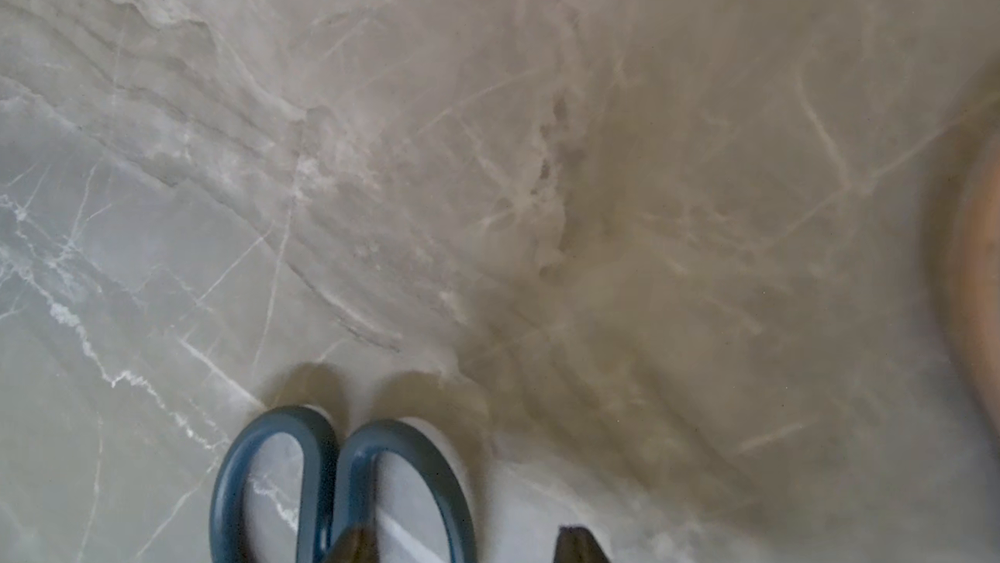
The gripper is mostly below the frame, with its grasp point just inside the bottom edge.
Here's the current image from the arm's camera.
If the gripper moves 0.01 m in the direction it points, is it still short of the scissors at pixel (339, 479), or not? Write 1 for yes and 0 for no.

1

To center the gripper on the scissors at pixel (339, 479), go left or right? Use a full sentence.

Measured against the claw, the scissors at pixel (339, 479) lie left.

